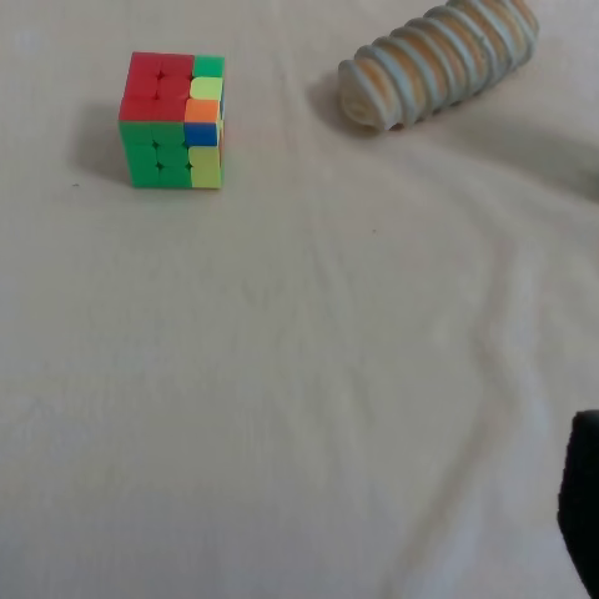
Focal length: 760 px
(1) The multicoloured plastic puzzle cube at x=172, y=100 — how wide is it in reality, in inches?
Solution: 2.3 in
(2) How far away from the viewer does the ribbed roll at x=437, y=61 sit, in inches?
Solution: About 18.6 in from the camera.
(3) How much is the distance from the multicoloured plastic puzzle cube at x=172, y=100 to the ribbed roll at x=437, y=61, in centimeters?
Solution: approx 16.9 cm
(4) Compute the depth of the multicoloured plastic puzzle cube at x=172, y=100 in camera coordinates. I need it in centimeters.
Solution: Roughly 42.8 cm from the viewpoint.
